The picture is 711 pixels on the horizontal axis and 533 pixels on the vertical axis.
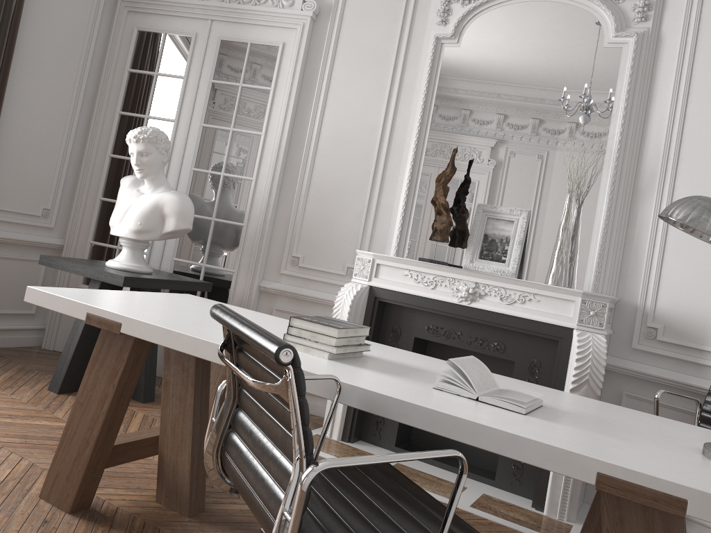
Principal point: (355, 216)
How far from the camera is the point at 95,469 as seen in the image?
7.32 feet

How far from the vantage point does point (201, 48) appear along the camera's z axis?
457 centimetres

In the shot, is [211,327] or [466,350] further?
[466,350]

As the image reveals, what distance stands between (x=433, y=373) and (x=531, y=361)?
4.69ft

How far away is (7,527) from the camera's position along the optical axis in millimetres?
2032

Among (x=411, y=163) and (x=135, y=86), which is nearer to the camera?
(x=411, y=163)

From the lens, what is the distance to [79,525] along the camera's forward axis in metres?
2.13

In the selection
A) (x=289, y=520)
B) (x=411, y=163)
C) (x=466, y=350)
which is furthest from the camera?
(x=411, y=163)

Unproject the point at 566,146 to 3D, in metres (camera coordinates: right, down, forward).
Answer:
(1.27, -0.42, 3.69)

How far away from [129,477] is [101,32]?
3470mm

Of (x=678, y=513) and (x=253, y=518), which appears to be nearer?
(x=678, y=513)

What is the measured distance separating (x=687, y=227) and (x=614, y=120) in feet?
6.26

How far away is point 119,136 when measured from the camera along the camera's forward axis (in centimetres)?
464

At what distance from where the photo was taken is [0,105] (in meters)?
4.00

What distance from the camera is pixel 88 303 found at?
87.0 inches

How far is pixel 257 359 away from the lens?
1308 millimetres

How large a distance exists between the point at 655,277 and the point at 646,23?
1482 millimetres

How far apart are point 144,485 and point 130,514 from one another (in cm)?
27

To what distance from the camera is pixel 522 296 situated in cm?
332

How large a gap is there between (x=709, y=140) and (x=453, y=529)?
2.82 meters

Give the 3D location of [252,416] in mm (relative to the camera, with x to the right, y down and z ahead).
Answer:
(-229, 444, 1362)

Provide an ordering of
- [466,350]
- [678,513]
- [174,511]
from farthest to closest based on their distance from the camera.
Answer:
[466,350] → [174,511] → [678,513]

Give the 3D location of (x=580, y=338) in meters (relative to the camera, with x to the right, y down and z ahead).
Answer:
(1.13, 0.61, 3.08)
